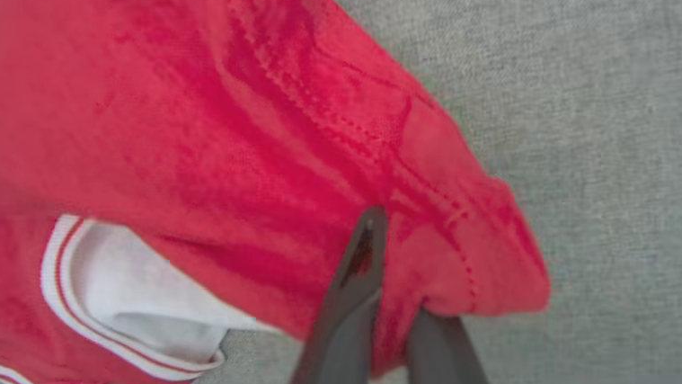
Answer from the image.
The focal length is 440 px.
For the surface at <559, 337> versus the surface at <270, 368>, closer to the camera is the surface at <559, 337>.
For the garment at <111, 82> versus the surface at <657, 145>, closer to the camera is the surface at <657, 145>.
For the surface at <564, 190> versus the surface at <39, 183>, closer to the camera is the surface at <564, 190>.
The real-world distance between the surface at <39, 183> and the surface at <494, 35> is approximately 0.147 metres.
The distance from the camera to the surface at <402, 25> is 0.124 metres.
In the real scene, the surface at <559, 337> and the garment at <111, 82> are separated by 0.153 metres, point to point.
